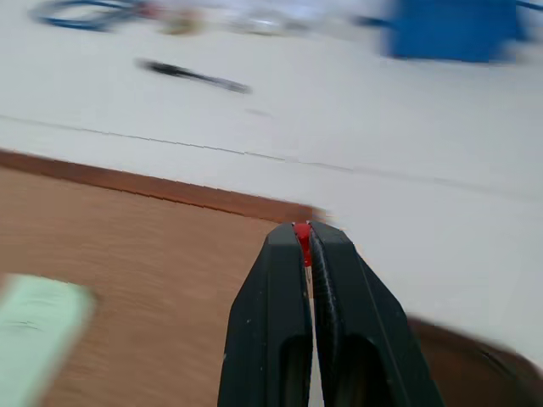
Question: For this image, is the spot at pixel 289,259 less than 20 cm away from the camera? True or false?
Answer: true

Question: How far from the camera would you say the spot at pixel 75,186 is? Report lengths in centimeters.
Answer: The spot at pixel 75,186 lies at roughly 24.8 cm from the camera.

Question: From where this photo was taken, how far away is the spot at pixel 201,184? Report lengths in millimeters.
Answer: The spot at pixel 201,184 has a depth from the camera of 260 mm.

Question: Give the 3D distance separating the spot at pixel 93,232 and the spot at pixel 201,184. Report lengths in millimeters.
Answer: The vector from the spot at pixel 93,232 to the spot at pixel 201,184 has a length of 83 mm.

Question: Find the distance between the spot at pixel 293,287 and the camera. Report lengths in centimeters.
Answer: The distance from the camera to the spot at pixel 293,287 is 6.6 cm.

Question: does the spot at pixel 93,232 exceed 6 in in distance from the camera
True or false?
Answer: true

